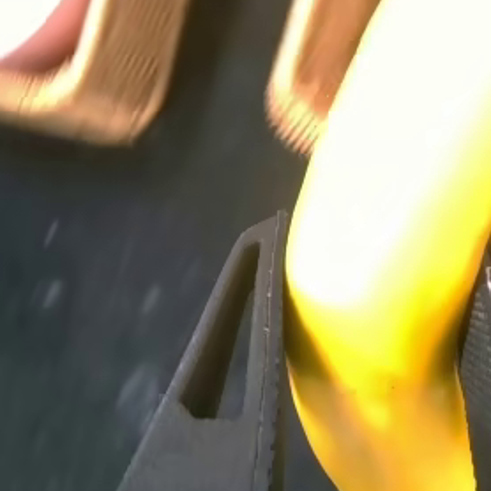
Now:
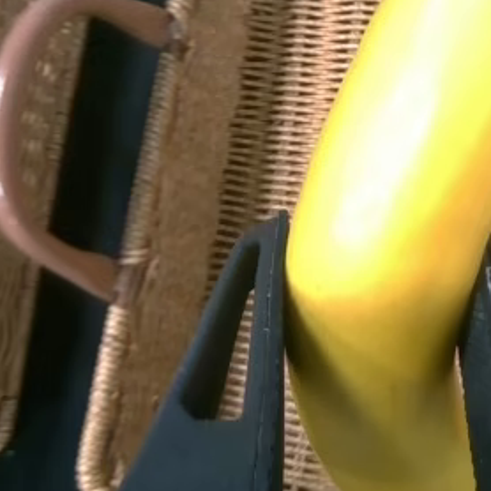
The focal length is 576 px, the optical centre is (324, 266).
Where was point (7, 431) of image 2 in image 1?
[160, 99]
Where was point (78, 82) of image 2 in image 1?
out of view
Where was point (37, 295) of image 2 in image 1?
out of view
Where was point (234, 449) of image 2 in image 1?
on the gripper
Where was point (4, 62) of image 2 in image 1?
out of view
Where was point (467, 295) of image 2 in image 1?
on the gripper
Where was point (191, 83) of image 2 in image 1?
out of view
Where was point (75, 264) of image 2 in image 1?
out of view
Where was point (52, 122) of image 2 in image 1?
out of view
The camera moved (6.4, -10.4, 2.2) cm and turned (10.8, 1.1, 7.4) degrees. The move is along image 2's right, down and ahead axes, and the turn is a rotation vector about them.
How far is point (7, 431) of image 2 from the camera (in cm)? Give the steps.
Match in image 1: (160, 99)
Lens distortion: small
Without the rotation = (160, 99) rotated by (-10.8, -1.1, -7.4) degrees = (141, 233)
Shift in y = 233 − 431 = -198 px
Pixels from centre = 233 − 266 = -33 px
Depth = (focal length × move down − pixels from centre × move ahead) / shift = (576 × (-10.4) − (-33) × 2.2) / (-198) = (-5990.4 − (-72.6)) / (-198) = -5917.8 / (-198) = 29.9 cm
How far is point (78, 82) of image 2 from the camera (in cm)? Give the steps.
Match in image 1: out of view, so can't triangulate
Estimated depth ≈ 33.0 cm
